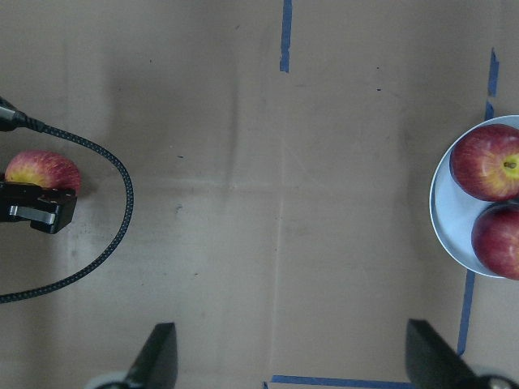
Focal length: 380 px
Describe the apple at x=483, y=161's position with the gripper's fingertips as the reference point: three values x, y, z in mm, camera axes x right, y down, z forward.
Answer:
[204, -91, 203]
